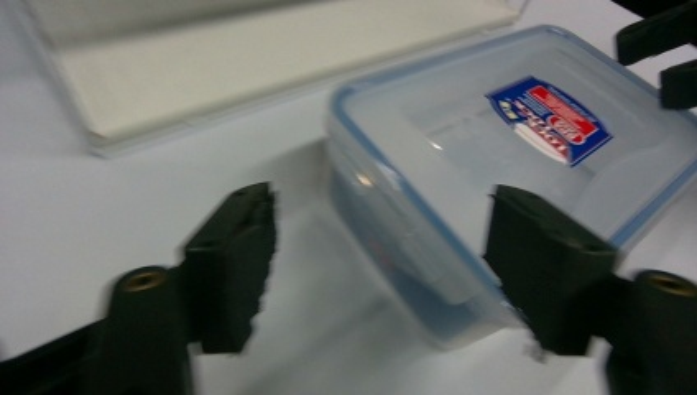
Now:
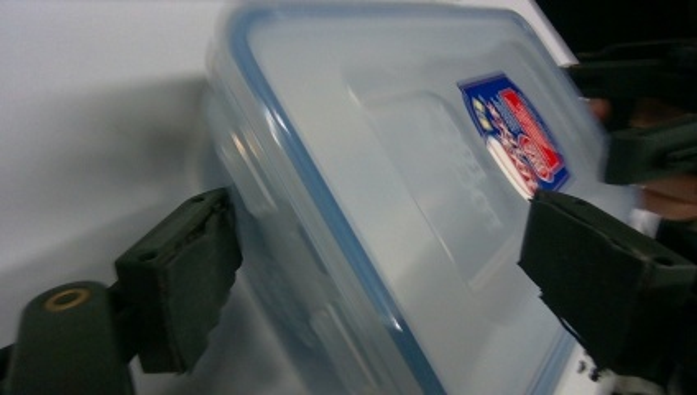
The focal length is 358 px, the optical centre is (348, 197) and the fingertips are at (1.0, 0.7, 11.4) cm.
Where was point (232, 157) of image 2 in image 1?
[352, 164]
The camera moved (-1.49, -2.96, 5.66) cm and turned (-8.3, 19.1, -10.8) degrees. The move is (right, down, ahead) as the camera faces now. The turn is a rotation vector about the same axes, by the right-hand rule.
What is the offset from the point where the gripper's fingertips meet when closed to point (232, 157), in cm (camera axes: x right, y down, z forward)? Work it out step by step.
Match in image 1: (352, 164)
Lens distortion: small
With the camera's turn undone = (352, 164) rotated by (8.3, -19.1, 10.8) degrees = (240, 97)
Disparity in y = 97 - 157 = -60 px
Pixels from centre = 97 - 197 = -100 px
Depth = (focal length * move down - pixels from centre * move ahead) / disparity = (358 * (-2.96) - (-100) * 5.66) / (-60) = (-1059.68 - (-566)) / (-60) = -493.68 / (-60) = 8.2 cm
Right of the camera = (x - centre x) * depth / focal length = (232 - 348) * 8.2 / 358 = -2.7 cm
Down from the camera = (y - centre y) * depth / focal length = (157 - 197) * 8.2 / 358 = -0.9 cm
From the fingertips = (right, down, depth) - fingertips = (-2.7, -0.9, 8.2) - (1.0, 0.7, 11.4) = (-3.7, -1.6, -3.2) cm
Would the fingertips close on that exact spot? no
